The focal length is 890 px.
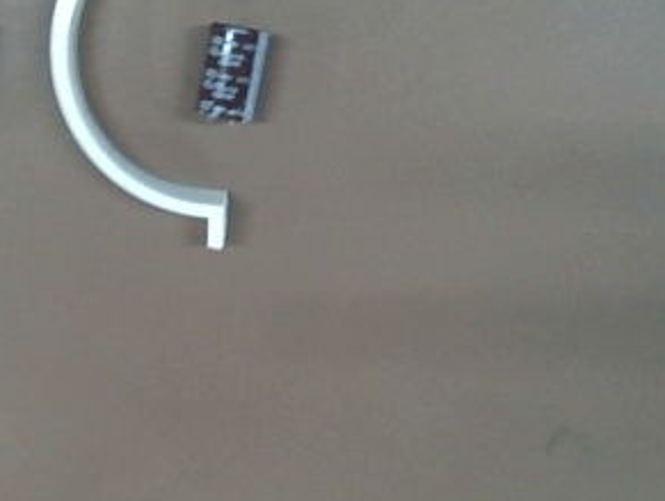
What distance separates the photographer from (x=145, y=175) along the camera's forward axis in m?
0.464

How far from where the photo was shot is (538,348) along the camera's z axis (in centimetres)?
51.4

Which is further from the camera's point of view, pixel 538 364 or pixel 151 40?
pixel 538 364

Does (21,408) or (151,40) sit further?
(21,408)

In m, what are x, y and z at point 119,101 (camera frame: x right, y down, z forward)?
(-0.113, -0.079, 0.460)

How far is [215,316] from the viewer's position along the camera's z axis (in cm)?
49.3

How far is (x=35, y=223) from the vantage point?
47.2 centimetres

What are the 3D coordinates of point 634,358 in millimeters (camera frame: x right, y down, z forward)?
(167, 60, 520)

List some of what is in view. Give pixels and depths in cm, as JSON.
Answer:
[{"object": "bracket", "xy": [67, 53], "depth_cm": 42.9}]

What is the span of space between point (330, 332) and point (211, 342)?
0.067 metres

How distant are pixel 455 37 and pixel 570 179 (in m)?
0.099

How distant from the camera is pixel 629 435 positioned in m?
0.532

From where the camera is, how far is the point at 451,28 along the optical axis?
466 mm

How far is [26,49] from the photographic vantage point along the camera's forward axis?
44.9 cm

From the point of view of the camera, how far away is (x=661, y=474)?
1.772 ft

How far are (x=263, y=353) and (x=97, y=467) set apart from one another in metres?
0.121

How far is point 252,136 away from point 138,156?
0.063 metres
